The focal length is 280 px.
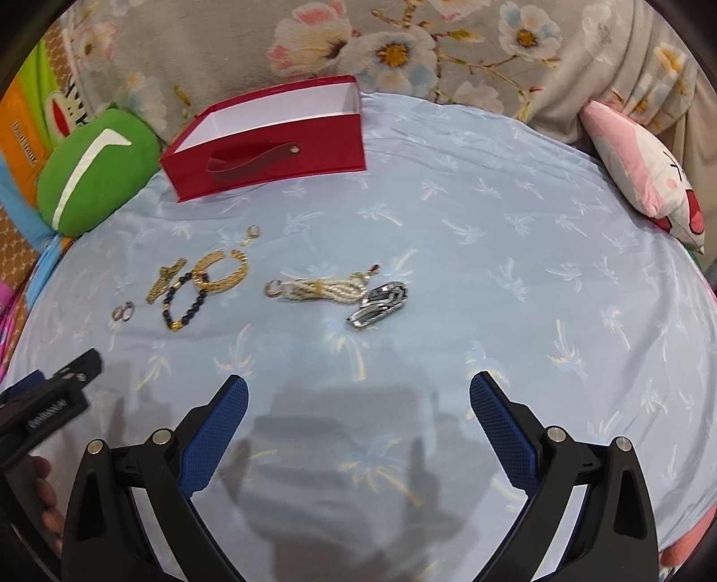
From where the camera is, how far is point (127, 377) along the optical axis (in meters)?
0.184

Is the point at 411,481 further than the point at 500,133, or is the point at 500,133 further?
the point at 500,133

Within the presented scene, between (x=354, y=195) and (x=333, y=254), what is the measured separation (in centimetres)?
11.3

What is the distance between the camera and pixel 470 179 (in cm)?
35.8

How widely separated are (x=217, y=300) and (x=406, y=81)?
58.6 centimetres

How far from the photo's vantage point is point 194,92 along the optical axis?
0.405 meters

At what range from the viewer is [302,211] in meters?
0.318

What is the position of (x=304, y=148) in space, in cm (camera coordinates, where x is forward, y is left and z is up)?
(34.2, 7.8, 21.4)

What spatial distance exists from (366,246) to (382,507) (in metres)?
0.224

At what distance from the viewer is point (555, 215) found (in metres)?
0.306

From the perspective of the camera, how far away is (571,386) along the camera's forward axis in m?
0.164

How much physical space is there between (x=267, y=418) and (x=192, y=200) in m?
0.384

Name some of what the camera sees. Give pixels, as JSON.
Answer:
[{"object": "pearl bracelet", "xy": [323, 290]}, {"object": "pink cushion", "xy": [645, 178]}, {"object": "floral blanket", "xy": [403, 45]}]

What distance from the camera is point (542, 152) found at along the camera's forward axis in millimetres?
438

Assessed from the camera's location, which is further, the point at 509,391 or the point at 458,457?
the point at 509,391

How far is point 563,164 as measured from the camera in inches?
16.58

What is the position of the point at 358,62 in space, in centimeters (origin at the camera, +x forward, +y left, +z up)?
(42.2, 0.4, 50.1)

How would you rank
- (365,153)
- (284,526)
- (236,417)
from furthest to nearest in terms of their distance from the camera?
(365,153) → (284,526) → (236,417)
